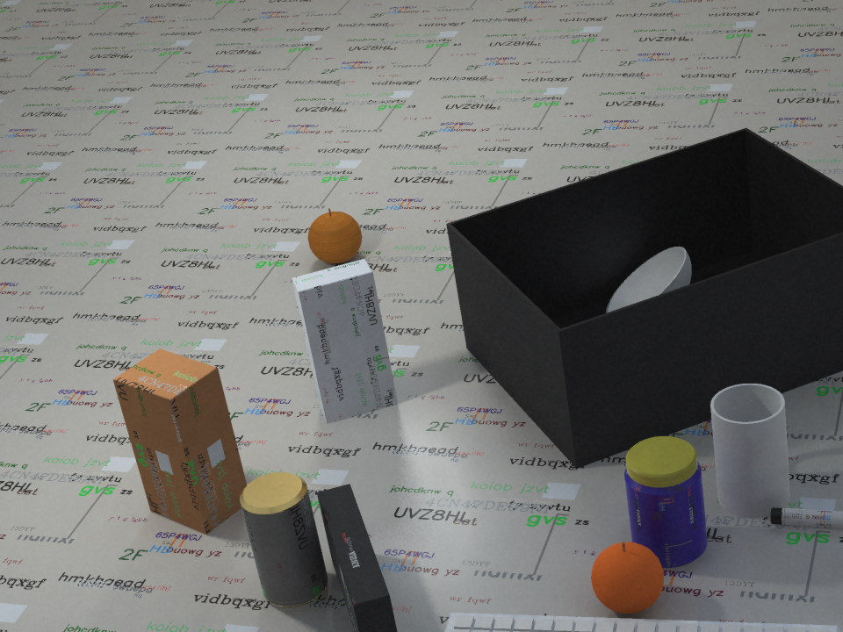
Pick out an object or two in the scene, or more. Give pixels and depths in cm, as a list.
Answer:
- mug (751, 449): 164.4 cm
- jar (666, 499): 159.1 cm

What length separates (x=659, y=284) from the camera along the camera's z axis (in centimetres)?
206.5

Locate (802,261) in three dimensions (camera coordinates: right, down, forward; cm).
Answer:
(40.3, -5.8, 180.0)

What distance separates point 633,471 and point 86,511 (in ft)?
2.090

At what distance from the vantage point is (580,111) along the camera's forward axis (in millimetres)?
2619

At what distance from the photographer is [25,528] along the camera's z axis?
1865 mm

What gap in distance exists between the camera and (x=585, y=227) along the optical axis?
2.040m

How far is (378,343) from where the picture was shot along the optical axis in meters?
1.926

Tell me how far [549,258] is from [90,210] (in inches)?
33.54

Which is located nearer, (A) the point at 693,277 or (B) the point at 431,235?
(A) the point at 693,277

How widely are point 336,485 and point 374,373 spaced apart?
0.519ft

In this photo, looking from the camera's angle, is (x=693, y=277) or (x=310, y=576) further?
(x=693, y=277)

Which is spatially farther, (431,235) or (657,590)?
(431,235)

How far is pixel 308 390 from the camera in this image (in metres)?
2.026

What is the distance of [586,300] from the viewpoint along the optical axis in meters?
2.086

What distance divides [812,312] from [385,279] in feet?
2.038

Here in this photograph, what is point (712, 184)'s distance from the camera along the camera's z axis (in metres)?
2.084

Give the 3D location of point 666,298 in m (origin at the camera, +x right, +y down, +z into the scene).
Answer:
(0.253, -0.018, 1.754)
